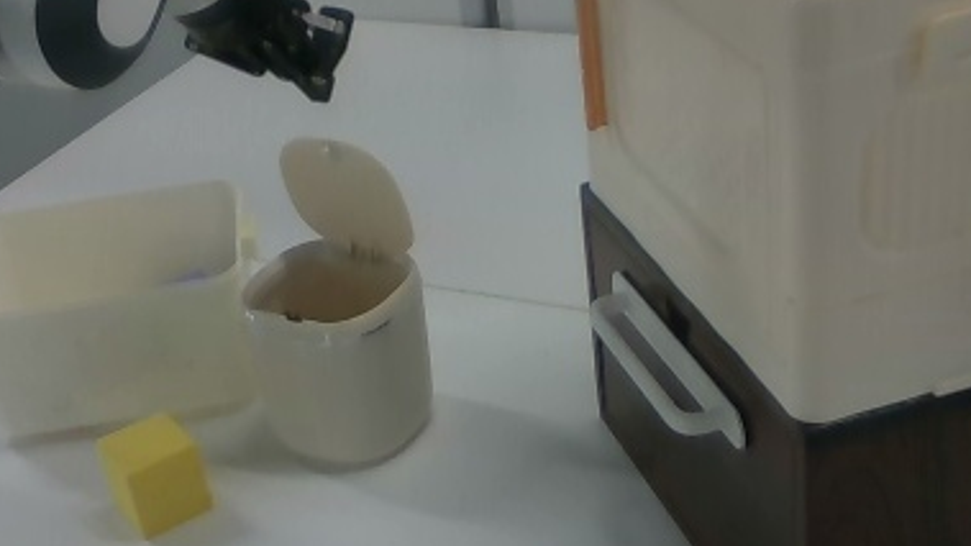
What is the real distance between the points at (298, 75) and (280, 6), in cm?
9.5
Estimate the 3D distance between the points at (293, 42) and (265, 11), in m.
0.054
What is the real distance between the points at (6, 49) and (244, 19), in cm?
19.0
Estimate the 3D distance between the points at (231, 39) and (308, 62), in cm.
9.2
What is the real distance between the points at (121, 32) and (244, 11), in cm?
15.1
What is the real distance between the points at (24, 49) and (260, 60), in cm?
25.9
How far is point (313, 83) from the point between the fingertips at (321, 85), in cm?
2.6
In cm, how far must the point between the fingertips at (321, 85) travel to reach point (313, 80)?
2.6
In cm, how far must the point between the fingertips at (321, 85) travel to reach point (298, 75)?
4.3
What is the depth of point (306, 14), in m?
1.013
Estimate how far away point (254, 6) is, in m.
0.970
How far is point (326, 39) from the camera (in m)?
1.023
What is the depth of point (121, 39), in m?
0.834
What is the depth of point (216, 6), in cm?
95.5
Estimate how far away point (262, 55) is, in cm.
105.4
